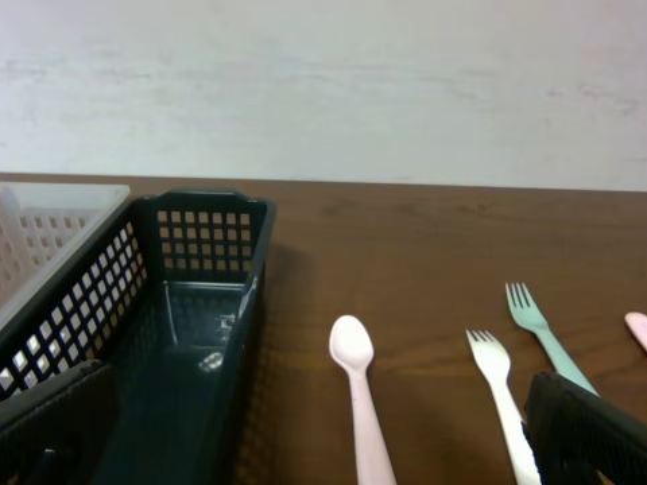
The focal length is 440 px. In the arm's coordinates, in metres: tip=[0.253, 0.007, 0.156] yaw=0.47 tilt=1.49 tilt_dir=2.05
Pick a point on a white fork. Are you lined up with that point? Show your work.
White fork: at (488, 350)
Where the gripper would land if it went straight down: below the image
Error right in the image ≈ 0.123 m
Error up in the image ≈ 0.187 m
Image right, in the arm's axes = (cos(yaw), sin(yaw)) = (cos(0.47), sin(0.47)) = (0.892, 0.453)
Image up, in the arm's axes = (-sin(yaw), cos(yaw)) = (-0.453, 0.892)
Move = error right * image right + error up * image up = 0.123 * (0.892, 0.453) + 0.187 * (-0.453, 0.892) = (0.025, 0.223) m
Goal = tip + move = (0.253, 0.007) + (0.025, 0.223) = (0.278, 0.230) m
Length of the move = sqrt(0.025^2 + 0.223^2) = 0.224 m
Lined up (within 0.02 m)? 0.224 >= 0.02, so no
